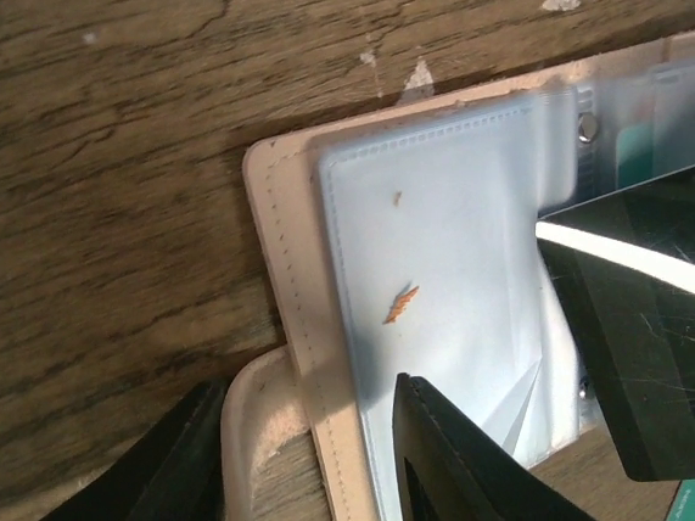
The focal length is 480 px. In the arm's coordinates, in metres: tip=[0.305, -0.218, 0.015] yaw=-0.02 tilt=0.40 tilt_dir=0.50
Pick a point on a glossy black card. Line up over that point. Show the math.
Glossy black card: pixel (617, 252)
Going straight down, the gripper lands at: (307, 397)
Error right in the image ≈ 0.062 m
Error up in the image ≈ 0.028 m
Image right, in the arm's axes = (cos(yaw), sin(yaw)) = (cos(-0.02), sin(-0.02)) = (1.000, -0.020)
Image up, in the arm's axes = (-sin(yaw), cos(yaw)) = (0.020, 1.000)
Move = error right · image right + error up · image up = 0.062 · (1.000, -0.020) + 0.028 · (0.020, 1.000) = (0.063, 0.027) m
Target = tip + move = (0.305, -0.218) + (0.063, 0.027) = (0.368, -0.191) m
Length of the move = √(0.063² + 0.027²) = 0.069 m
Lined up before moving (within 0.02 m)? 0.069 ≥ 0.02, so no
